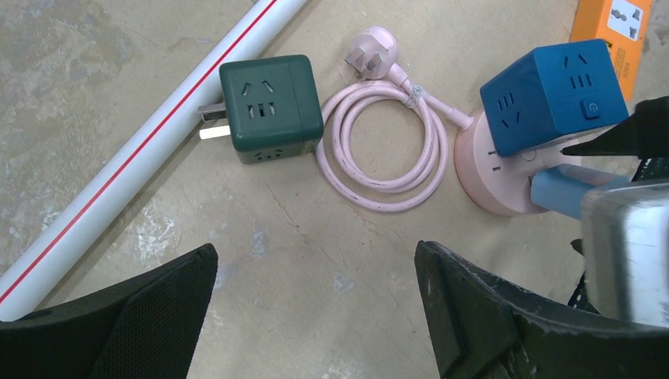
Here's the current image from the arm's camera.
Query: camera to the spot at (480,309) distance pls
[cm]
Result: 8.7 cm, roughly.
Query: Estimate the true distance between the spot at (128,106) and the spot at (480,309). [cm]
Result: Around 26.2 cm, point to point.
Query: Tell me the depth offset from the spot at (129,294) to the spot at (128,106). [cm]
Result: It's 15.8 cm farther away.
Query: camera to the spot at (39,113) distance pls
[cm]
Result: Roughly 23.2 cm.
Query: I want to know how far the spot at (371,169) is from the camera. [cm]
Result: Roughly 27.4 cm.
Query: what depth is the spot at (565,289) at
[cm]
Result: 29.7 cm.
Query: The spot at (515,263): more than 60 cm from the lens or not?
Result: Nope.
